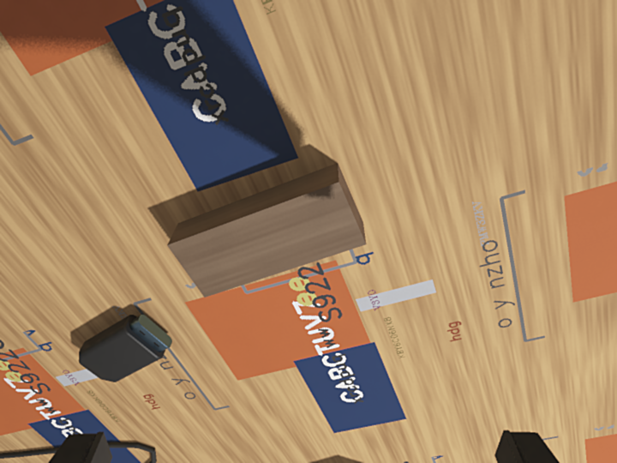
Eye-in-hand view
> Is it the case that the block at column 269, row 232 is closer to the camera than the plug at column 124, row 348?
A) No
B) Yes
B
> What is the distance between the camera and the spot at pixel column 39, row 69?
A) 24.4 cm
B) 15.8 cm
B
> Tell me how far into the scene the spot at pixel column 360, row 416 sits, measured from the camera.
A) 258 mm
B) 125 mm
A
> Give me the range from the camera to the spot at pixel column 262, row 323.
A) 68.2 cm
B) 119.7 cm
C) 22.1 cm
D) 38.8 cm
C
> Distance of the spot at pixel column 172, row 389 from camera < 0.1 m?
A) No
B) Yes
A
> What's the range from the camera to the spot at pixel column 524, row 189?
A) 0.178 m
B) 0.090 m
A
